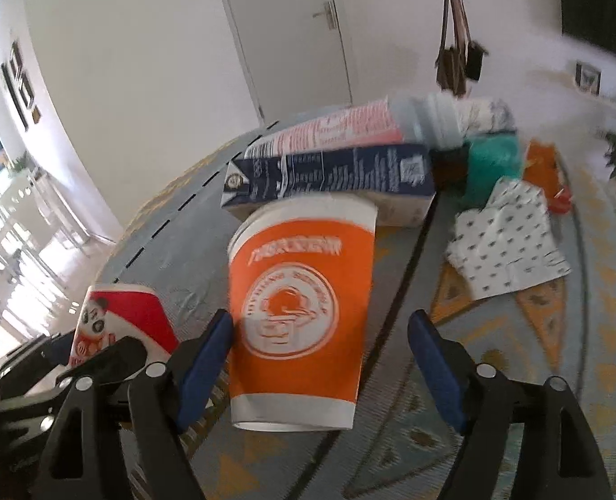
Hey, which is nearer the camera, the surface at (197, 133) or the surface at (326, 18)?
The surface at (326, 18).

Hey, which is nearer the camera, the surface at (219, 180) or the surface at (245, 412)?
The surface at (245, 412).

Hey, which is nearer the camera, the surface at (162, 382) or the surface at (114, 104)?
The surface at (162, 382).

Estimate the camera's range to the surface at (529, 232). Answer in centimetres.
14.2 centimetres.

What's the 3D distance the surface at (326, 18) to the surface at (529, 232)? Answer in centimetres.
175.8 centimetres.

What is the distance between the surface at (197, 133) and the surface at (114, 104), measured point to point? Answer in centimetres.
63.4 centimetres.

